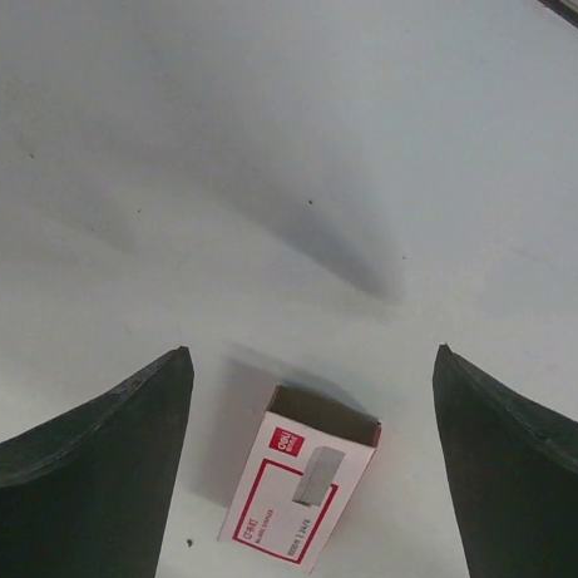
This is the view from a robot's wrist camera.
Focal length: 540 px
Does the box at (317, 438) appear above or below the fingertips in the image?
Below.
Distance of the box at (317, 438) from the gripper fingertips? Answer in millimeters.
36 millimeters.
